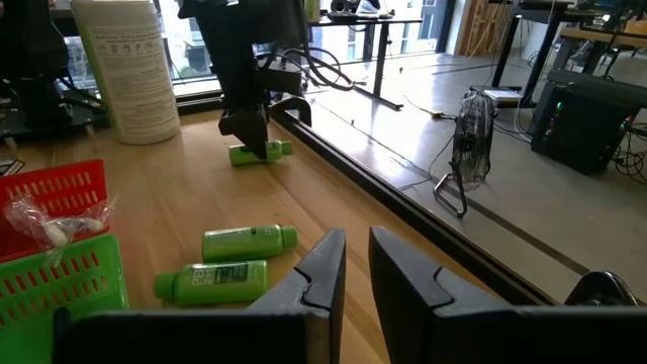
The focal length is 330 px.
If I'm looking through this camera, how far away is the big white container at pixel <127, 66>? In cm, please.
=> ~48.0 centimeters
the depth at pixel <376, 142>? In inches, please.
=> ~99.9 inches
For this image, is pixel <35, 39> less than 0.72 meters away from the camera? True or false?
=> true
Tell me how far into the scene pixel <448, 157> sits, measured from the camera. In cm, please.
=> ~237.3 centimeters
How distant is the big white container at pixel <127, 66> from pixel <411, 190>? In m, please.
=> ~1.715 meters
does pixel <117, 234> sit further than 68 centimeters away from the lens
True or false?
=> false
